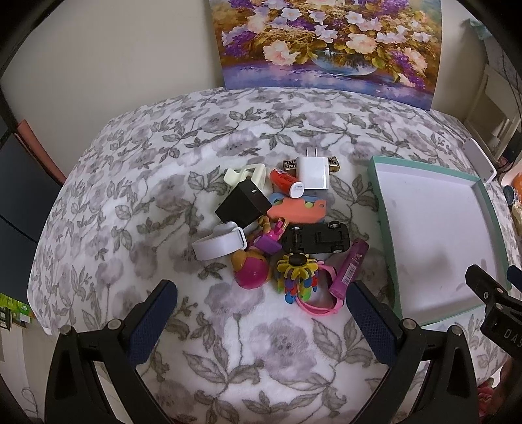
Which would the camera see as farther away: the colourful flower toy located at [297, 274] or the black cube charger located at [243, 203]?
The black cube charger.
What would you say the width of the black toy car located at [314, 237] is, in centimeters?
3.4cm.
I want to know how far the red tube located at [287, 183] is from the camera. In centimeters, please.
22.9cm.
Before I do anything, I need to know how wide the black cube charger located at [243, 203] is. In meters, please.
0.058m.
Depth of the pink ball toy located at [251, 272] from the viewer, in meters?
0.190m.
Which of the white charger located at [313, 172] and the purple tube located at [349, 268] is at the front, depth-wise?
The purple tube.
